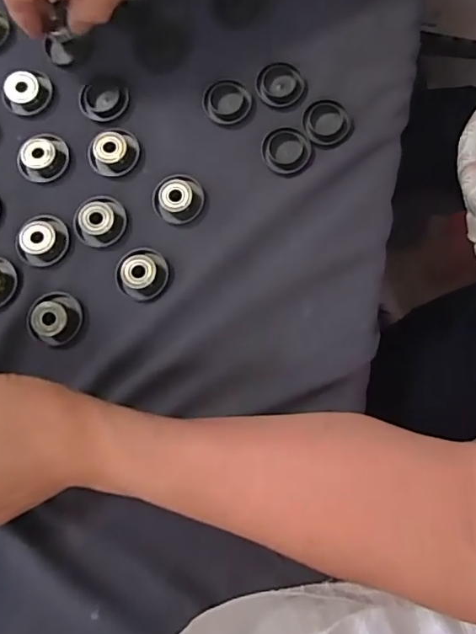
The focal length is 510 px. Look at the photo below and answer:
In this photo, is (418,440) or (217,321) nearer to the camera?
(418,440)

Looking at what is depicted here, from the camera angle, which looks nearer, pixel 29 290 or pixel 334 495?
pixel 334 495

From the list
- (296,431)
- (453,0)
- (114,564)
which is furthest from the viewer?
(453,0)

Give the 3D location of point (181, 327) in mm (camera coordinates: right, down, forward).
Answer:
(-32, 4, 340)

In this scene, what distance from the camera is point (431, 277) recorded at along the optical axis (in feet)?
2.622

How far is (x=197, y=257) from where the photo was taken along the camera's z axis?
1.127 feet

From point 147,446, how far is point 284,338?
101 mm

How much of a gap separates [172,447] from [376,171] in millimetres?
213

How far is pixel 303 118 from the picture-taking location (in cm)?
33.6

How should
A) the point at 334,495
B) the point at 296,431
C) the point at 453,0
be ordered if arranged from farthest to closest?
the point at 453,0 → the point at 296,431 → the point at 334,495

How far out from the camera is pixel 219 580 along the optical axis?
0.319 metres

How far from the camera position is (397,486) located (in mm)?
266

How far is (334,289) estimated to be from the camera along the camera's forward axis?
331 millimetres

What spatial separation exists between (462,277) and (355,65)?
55.3cm

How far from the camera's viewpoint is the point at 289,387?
1.073 feet

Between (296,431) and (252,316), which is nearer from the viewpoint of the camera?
(296,431)

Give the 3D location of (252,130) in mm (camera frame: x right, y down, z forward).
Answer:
(12, -129, 343)

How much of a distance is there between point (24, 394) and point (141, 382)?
0.211ft

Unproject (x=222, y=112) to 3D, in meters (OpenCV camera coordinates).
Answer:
(-0.008, -0.142, 0.343)

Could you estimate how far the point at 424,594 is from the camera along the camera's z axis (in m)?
0.258

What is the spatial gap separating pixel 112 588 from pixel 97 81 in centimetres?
32.4

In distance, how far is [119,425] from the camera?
30.0 centimetres

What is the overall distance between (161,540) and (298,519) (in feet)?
0.320
